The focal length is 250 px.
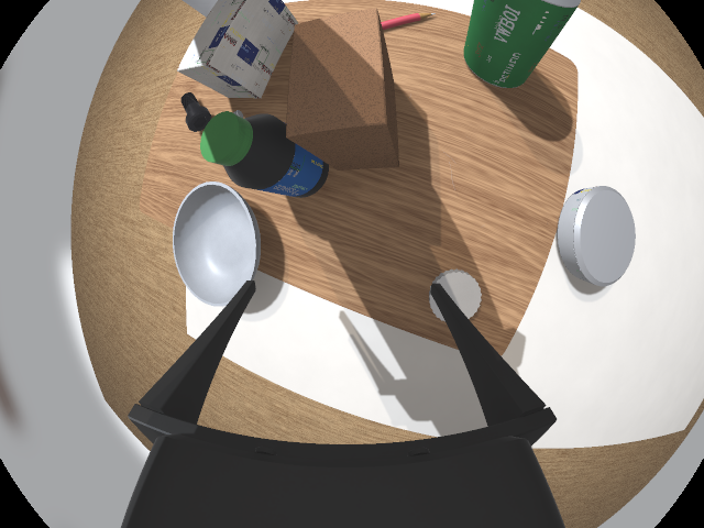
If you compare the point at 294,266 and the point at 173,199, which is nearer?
the point at 294,266

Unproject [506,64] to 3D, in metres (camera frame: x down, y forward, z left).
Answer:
(-0.153, 0.122, -0.118)

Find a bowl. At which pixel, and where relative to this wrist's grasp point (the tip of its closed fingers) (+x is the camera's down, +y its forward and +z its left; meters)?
(216, 242), offset (-0.037, 0.113, 0.146)

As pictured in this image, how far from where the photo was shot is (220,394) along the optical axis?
4.552 ft

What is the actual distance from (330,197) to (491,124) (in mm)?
159

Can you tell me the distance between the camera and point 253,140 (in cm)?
12.1

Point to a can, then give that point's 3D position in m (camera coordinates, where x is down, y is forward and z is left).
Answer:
[596, 234], at (-0.023, 0.129, -0.194)

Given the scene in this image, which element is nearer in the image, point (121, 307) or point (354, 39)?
point (354, 39)

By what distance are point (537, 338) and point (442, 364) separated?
0.099 metres

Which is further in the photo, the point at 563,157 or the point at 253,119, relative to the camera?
the point at 563,157

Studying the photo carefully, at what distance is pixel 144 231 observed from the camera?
1.359m

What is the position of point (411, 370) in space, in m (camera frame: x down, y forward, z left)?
(0.103, 0.223, -0.058)

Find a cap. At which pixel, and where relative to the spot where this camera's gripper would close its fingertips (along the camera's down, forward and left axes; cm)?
[459, 292], offset (1.0, 5.1, -9.1)

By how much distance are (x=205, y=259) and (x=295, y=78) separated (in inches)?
8.62

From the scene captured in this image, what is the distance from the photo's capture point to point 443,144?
0.602 feet

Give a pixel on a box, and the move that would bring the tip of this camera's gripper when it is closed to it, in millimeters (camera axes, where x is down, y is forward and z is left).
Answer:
(343, 91), offset (-100, -30, -1)

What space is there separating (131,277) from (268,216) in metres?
2.156

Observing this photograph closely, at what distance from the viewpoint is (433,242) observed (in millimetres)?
199

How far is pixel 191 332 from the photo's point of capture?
0.965 feet

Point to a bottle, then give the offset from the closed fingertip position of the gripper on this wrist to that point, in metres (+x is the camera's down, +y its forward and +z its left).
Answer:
[262, 155], offset (-0.075, -0.008, 0.047)

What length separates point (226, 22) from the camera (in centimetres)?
12.6

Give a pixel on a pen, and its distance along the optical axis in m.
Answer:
(404, 20), 0.159 m

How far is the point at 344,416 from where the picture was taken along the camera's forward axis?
3.789 ft
